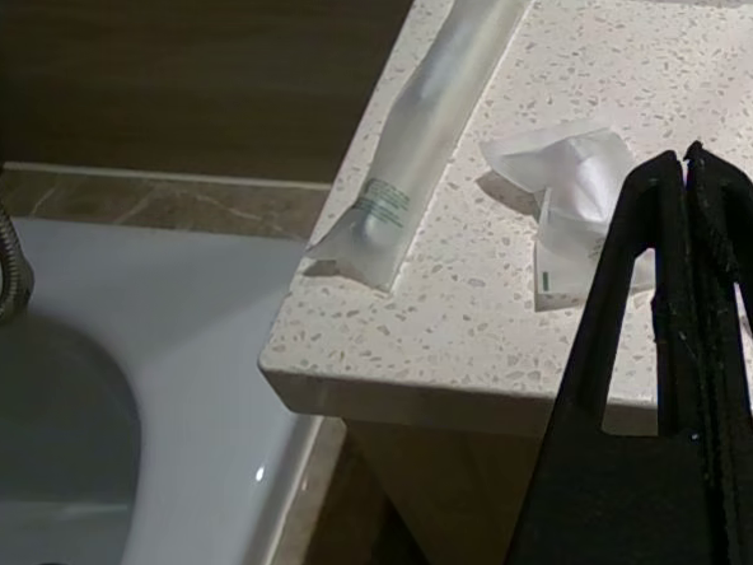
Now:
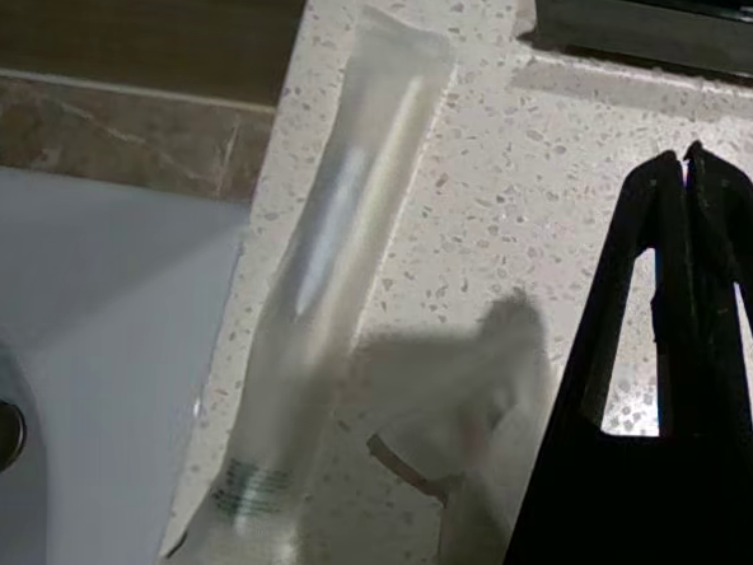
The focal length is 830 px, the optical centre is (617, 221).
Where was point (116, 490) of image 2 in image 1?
[201, 479]
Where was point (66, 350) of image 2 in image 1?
[173, 362]
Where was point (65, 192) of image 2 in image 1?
[191, 244]
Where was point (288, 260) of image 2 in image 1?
[412, 75]
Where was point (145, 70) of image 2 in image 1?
[271, 151]
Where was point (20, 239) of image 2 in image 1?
[148, 279]
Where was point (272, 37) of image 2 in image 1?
hidden
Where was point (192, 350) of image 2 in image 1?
hidden
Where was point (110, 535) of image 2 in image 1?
[189, 520]
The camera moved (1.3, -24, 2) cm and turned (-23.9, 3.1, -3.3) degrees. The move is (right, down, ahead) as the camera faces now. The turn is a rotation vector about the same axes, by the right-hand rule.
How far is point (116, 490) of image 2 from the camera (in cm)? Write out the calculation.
In image 1: (201, 479)
Lens distortion: small
With the camera's turn undone = (201, 479) rotated by (23.9, -3.1, 3.3) degrees = (154, 101)
Disparity in y = 101 - 490 = -389 px
Pixels from centre = 101 - 221 = -120 px
Depth = (focal length * move down - pixels from centre * move ahead) / disparity = (830 * (-24) - (-120) * 2) / (-389) = (-19920 - (-240)) / (-389) = -19680 / (-389) = 50.6 cm
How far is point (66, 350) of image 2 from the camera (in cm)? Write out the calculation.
In image 1: (173, 362)
Lens distortion: small
With the camera's turn undone = (173, 362) rotated by (23.9, -3.1, 3.3) degrees = (104, -20)
Disparity in y = -20 - 350 = -370 px
Pixels from centre = -20 - 221 = -241 px
Depth = (focal length * move down - pixels from centre * move ahead) / disparity = (830 * (-24) - (-241) * 2) / (-370) = (-19920 - (-482)) / (-370) = -19438 / (-370) = 52.5 cm
